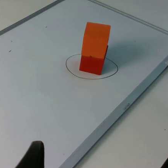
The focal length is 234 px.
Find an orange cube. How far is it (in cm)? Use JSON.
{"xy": [96, 39], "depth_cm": 46.9}
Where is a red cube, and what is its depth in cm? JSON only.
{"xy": [91, 64], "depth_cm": 51.6}
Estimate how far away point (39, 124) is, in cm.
44.9
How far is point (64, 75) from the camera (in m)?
0.535
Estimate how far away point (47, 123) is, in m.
0.450
